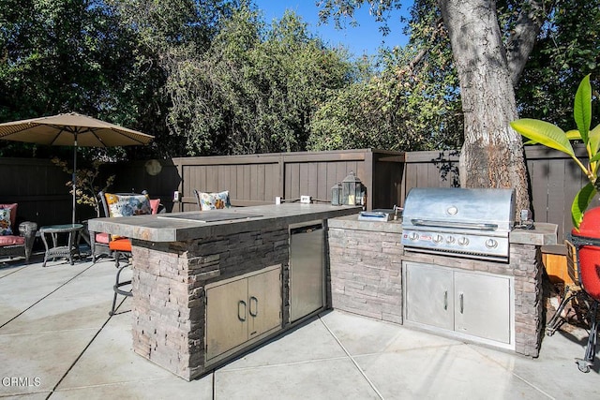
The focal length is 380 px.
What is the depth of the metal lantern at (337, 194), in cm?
455.5
